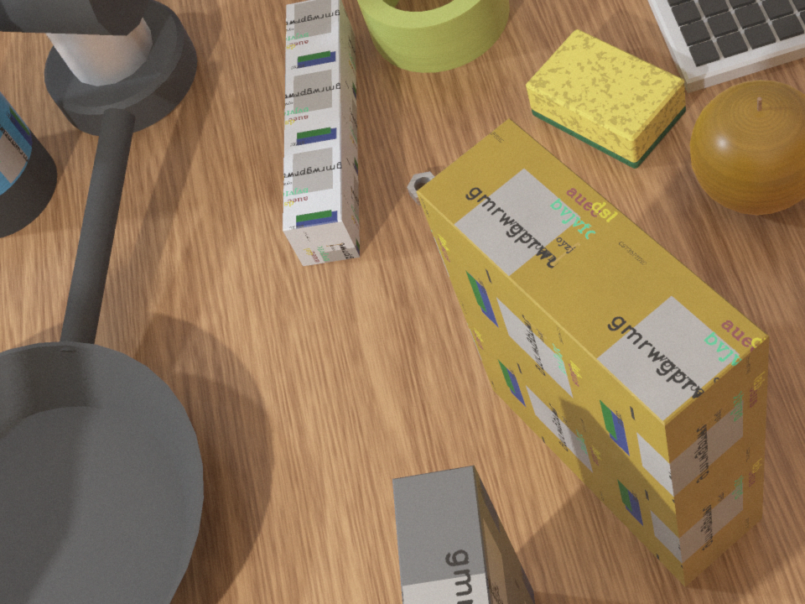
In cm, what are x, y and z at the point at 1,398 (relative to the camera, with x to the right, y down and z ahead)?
(-26.4, 6.3, 82.8)

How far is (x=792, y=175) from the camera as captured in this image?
735 mm

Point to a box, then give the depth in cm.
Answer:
[320,133], 84.4 cm

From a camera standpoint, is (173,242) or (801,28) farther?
(173,242)

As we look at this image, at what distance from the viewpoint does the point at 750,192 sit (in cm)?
74.4

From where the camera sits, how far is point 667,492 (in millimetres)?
576

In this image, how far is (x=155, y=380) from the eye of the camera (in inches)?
30.61

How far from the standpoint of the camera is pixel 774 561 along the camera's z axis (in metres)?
0.682

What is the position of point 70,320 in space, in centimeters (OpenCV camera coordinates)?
(-21.5, 1.2, 81.3)

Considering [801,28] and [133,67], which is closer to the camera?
[801,28]

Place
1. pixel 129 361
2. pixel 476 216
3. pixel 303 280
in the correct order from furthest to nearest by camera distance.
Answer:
pixel 303 280 → pixel 129 361 → pixel 476 216

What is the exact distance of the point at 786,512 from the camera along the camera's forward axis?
69.4cm

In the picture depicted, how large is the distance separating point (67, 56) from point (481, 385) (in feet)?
1.288

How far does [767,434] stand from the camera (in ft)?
2.356

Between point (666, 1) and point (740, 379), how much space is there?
0.426 meters

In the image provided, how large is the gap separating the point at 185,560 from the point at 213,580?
0.148 feet

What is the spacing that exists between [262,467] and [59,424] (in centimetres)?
14.7

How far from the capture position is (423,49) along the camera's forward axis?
0.888 metres
